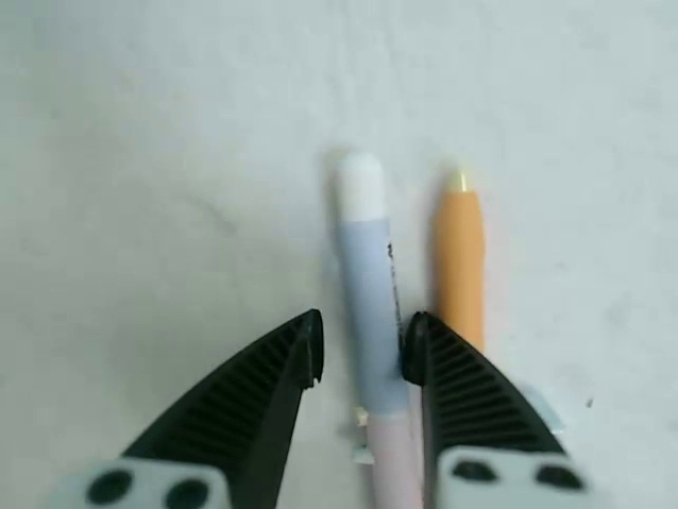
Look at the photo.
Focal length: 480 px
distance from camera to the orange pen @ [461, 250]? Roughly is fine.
Approximately 5 inches.
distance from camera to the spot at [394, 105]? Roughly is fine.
Approximately 5 inches.
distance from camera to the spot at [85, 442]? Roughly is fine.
Approximately 6 inches.
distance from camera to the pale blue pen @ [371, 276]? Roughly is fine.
Approximately 5 inches.
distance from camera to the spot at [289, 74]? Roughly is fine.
Approximately 5 inches.
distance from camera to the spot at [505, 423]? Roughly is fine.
Approximately 4 inches.
